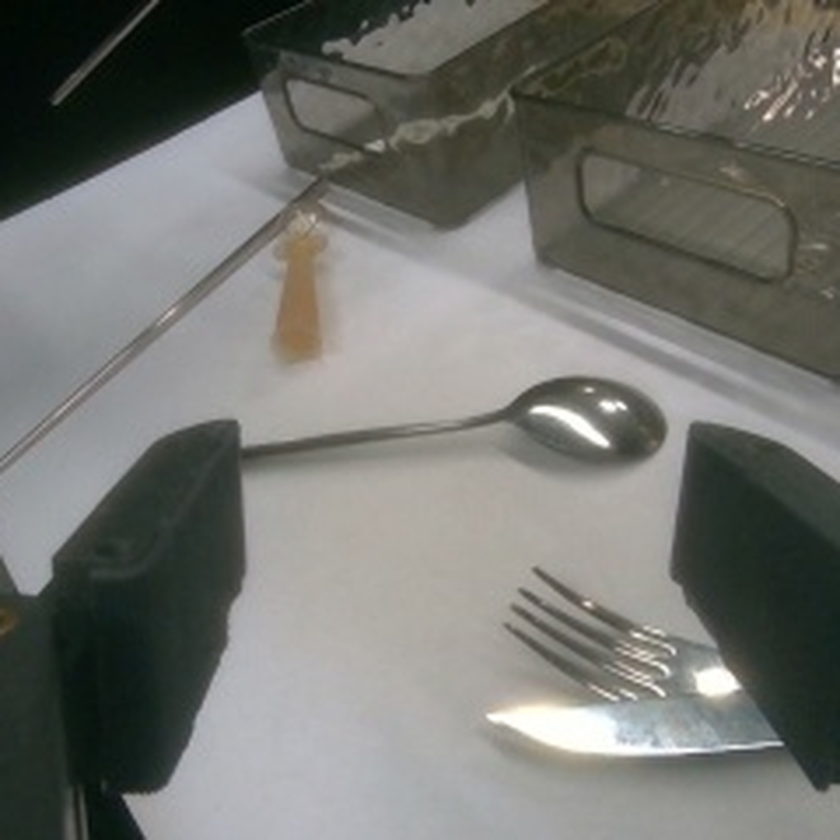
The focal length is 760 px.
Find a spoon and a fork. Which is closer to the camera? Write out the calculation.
Spoon: at (589, 418), depth: about 25.7 cm
Fork: at (624, 659), depth: about 20.0 cm
Compare the depths: 20.0 < 25.7
Closer: fork
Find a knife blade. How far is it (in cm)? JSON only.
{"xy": [687, 726], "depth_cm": 18.1}
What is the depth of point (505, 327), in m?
0.309
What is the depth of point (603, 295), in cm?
30.8
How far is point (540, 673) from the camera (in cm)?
20.3
